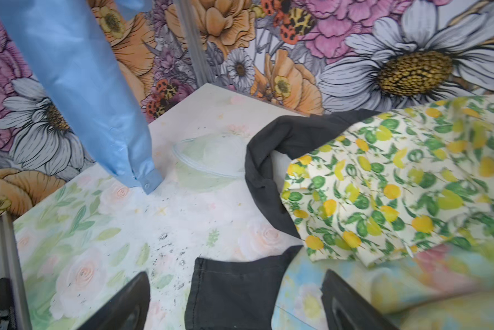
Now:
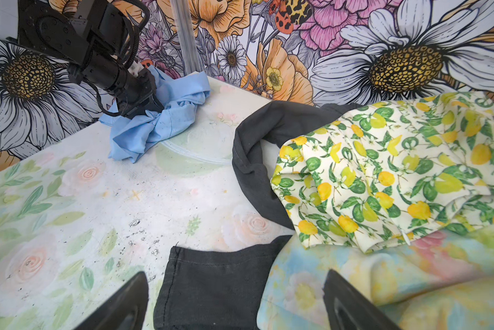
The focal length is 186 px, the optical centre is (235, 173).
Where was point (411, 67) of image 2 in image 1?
[420, 71]
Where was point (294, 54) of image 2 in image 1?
[301, 62]
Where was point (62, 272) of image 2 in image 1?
[109, 281]
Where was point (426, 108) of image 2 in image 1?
[437, 113]
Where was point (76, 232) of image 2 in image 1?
[116, 246]
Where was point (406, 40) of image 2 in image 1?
[413, 45]
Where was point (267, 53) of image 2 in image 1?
[274, 62]
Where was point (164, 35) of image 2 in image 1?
[176, 54]
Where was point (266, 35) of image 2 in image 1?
[272, 46]
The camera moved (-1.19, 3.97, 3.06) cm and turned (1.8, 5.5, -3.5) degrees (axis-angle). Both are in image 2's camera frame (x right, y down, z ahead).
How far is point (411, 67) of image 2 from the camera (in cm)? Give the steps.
Same point in image 1: (420, 71)
Lens distortion: small, but non-square pixels can throw off triangulation
Estimated depth ≈ 33.9 cm
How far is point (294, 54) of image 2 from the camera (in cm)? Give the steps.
Same point in image 1: (301, 62)
Lens distortion: small, but non-square pixels can throw off triangulation
Estimated depth ≈ 46.6 cm
